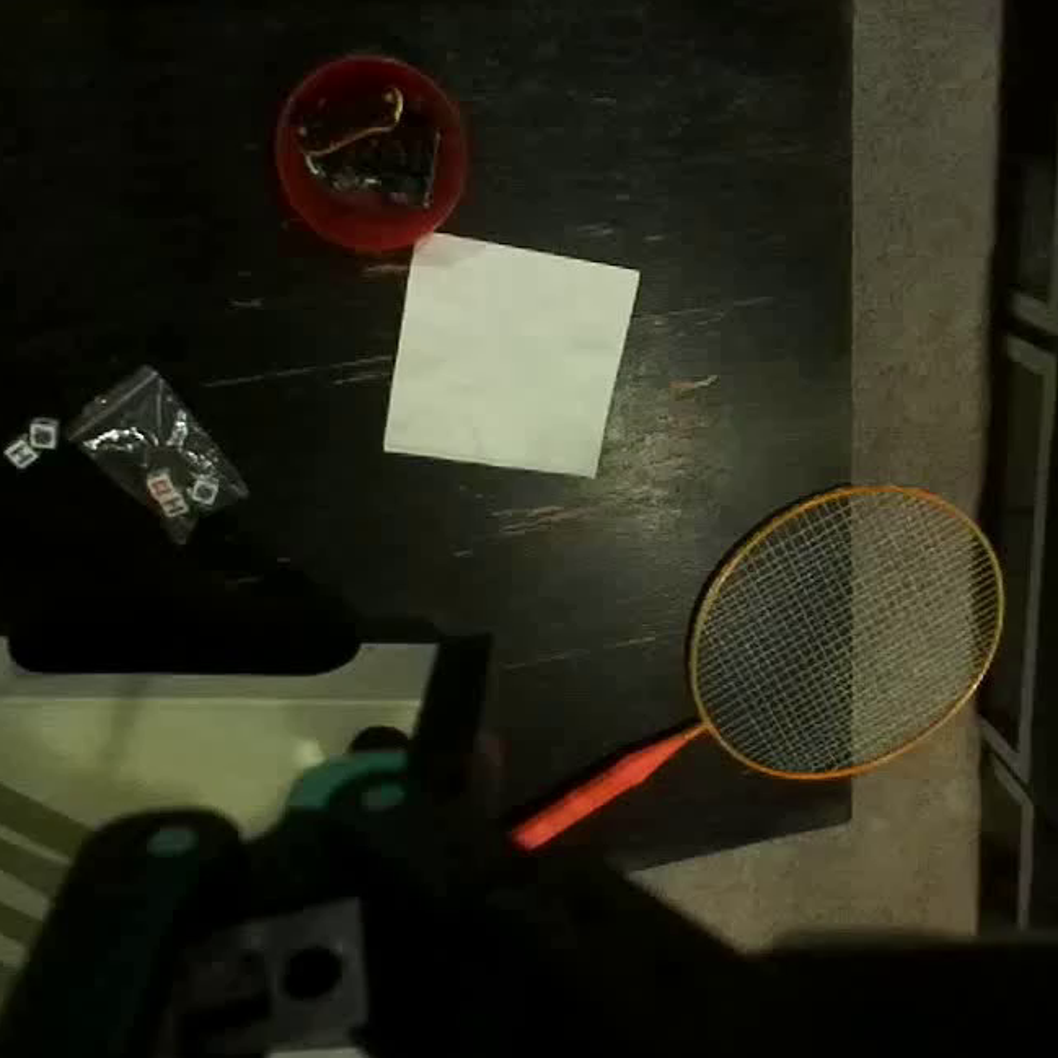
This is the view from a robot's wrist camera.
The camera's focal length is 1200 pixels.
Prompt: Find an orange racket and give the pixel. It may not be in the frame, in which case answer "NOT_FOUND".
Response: (608, 791)

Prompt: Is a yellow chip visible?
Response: No.

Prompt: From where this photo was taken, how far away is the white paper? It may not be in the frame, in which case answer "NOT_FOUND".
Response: 0.889 m.

